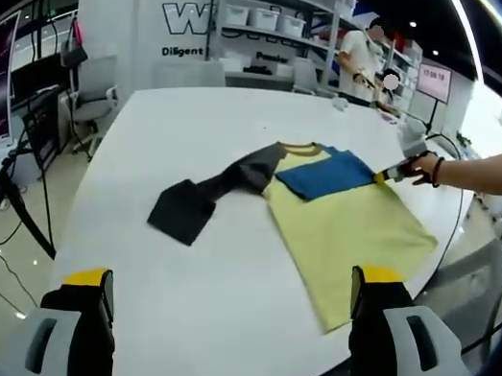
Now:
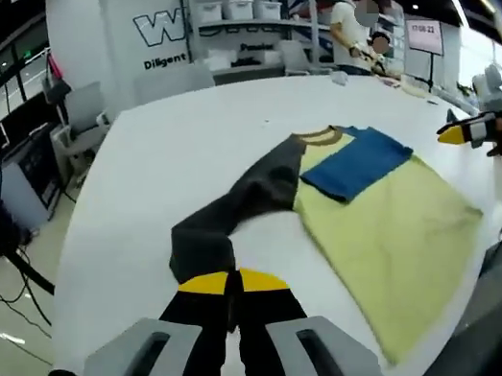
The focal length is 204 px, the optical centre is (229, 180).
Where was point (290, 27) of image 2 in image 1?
[308, 46]
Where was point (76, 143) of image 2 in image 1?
[80, 111]
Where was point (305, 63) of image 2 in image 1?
[314, 83]
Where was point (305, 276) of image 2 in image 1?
[261, 243]
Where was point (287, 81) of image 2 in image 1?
[292, 96]
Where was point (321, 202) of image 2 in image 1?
[286, 196]
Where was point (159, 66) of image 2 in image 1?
[176, 55]
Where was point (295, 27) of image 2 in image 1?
[313, 47]
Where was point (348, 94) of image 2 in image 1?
[344, 120]
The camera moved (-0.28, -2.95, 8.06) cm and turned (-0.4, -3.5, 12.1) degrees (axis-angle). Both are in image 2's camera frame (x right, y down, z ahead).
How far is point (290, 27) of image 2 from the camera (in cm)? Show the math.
Match in image 1: (308, 46)
Lens distortion: too large to triangulate
Depth ~ 231.9 cm
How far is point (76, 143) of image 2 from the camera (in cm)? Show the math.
Match in image 1: (80, 111)
Lens distortion: too large to triangulate
Depth ~ 156.3 cm
